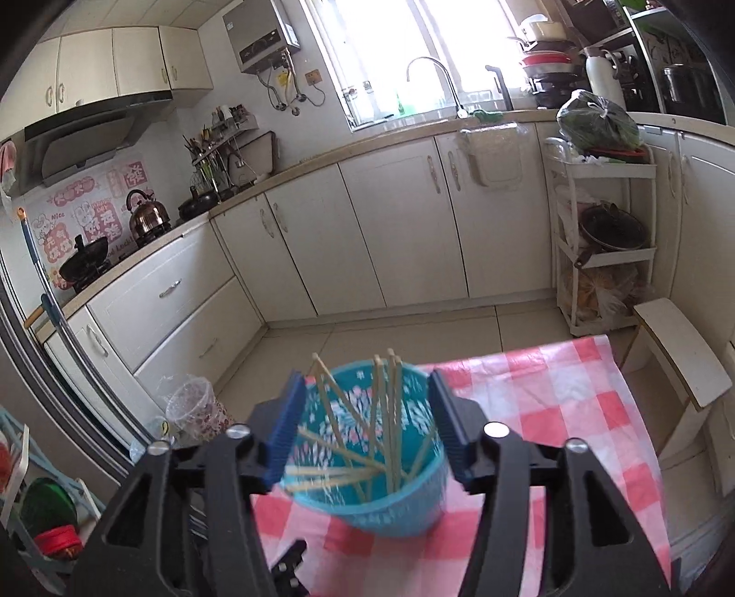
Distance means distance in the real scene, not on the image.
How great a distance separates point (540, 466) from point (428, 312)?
1.202 meters

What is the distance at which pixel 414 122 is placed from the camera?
124.3 centimetres

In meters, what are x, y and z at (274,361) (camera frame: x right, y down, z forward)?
(-0.460, 0.265, 1.334)

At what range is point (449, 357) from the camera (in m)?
1.006

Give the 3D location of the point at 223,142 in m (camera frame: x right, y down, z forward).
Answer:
(-0.883, -1.014, 1.355)

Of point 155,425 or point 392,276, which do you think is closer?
point 155,425

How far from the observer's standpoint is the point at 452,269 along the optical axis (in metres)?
1.086

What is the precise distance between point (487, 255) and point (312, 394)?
38.21 inches

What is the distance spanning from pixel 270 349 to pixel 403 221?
3.082 ft

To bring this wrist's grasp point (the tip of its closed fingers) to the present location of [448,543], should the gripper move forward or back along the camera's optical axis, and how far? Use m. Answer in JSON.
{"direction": "forward", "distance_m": 0.068}

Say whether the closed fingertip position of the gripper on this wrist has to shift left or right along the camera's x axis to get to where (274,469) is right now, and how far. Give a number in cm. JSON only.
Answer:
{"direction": "left", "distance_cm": 2.9}

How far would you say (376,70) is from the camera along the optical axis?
113.5cm

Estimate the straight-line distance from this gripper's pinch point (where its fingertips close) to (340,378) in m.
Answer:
0.116

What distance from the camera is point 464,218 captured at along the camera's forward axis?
95.7 cm

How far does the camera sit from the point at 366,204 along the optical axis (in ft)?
3.380

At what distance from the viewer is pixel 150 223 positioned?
42.78 inches

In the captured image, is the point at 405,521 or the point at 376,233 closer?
the point at 405,521

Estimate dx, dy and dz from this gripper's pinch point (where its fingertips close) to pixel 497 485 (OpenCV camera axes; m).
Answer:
(0.031, 0.007, -0.075)

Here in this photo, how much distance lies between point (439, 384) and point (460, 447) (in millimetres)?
32

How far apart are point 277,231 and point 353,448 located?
3.710ft

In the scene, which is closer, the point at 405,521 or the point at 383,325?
the point at 405,521

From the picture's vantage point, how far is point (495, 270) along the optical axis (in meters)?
1.036

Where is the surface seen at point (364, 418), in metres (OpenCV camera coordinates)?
(-0.002, 0.099, 0.240)

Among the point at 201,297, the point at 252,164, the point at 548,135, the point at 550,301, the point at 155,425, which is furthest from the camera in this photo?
the point at 252,164

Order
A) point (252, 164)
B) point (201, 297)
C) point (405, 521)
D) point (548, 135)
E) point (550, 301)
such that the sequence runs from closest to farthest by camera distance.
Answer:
1. point (405, 521)
2. point (548, 135)
3. point (550, 301)
4. point (201, 297)
5. point (252, 164)

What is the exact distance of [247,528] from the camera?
0.143 feet

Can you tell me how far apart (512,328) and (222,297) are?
4.397 feet
